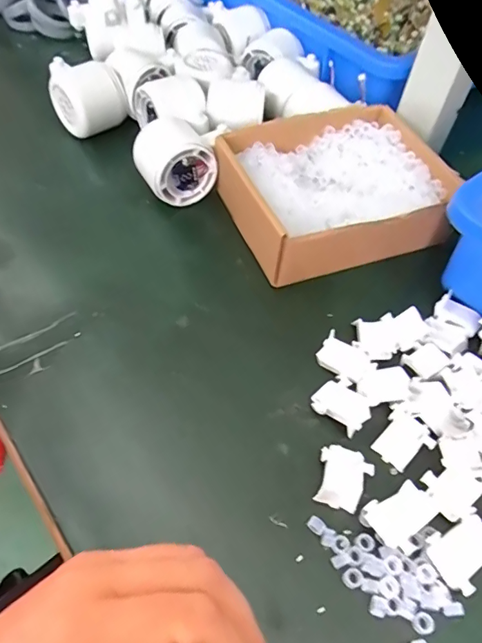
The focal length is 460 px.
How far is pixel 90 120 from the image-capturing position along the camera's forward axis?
0.434 metres

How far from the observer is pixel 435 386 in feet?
0.966

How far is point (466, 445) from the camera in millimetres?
277

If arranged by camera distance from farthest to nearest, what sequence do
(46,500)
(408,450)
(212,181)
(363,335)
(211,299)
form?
(212,181) → (211,299) → (363,335) → (408,450) → (46,500)

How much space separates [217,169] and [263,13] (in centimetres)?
26.2

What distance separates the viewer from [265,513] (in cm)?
25.3

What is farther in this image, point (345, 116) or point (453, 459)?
point (345, 116)

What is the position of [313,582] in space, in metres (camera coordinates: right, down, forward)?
(0.037, 0.133, 0.235)

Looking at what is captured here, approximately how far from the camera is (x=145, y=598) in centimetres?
15.9

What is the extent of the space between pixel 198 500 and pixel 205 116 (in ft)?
1.050

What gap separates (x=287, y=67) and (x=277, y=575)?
448 mm

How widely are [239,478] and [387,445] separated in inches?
3.60

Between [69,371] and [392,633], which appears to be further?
[69,371]

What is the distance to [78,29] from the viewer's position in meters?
0.587

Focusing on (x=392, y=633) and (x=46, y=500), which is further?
(x=46, y=500)

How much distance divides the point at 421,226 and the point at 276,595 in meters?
0.273

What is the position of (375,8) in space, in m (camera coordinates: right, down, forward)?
(0.180, -0.420, 0.617)

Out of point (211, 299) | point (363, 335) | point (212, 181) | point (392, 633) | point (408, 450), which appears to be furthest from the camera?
point (212, 181)

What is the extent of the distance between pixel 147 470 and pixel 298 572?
0.098 metres

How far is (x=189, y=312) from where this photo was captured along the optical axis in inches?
13.35

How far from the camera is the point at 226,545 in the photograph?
0.241m

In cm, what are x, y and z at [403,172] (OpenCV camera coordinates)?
(13.9, -12.8, 39.5)

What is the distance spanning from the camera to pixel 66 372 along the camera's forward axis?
0.975 feet
